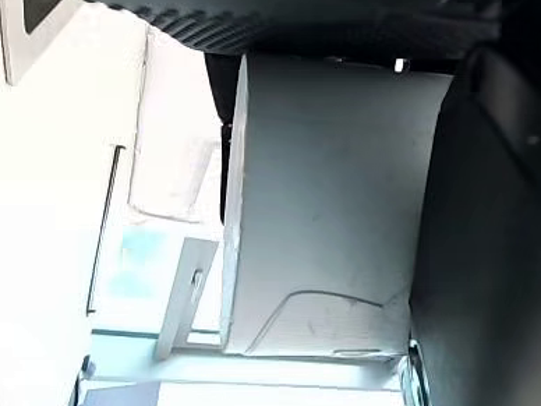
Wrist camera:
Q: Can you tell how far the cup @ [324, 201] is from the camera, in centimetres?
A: 7.9 cm, roughly.
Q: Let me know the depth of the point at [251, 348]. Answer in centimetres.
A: 8.7 cm.
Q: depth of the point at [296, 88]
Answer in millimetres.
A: Close to 80 mm.
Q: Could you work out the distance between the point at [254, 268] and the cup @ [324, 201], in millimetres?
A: Approximately 18 mm.
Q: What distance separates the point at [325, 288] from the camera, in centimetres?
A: That's 8.2 cm.
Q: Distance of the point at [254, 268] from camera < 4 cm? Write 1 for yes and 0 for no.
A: 0
